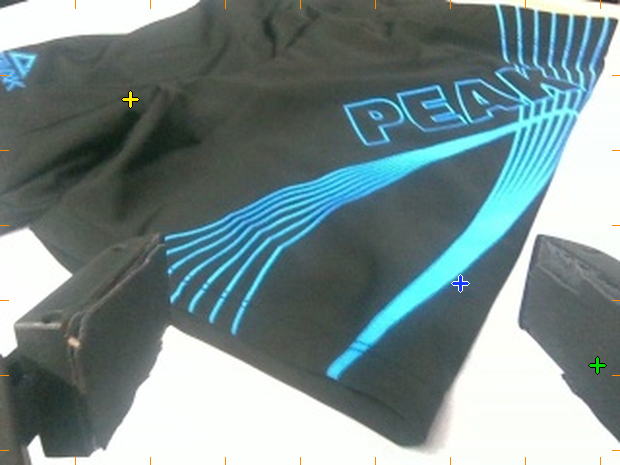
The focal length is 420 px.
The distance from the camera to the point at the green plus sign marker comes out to 71mm.
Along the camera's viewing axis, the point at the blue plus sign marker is 167mm out.
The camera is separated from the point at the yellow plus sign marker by 246mm.
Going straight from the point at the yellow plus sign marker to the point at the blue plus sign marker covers 208mm.
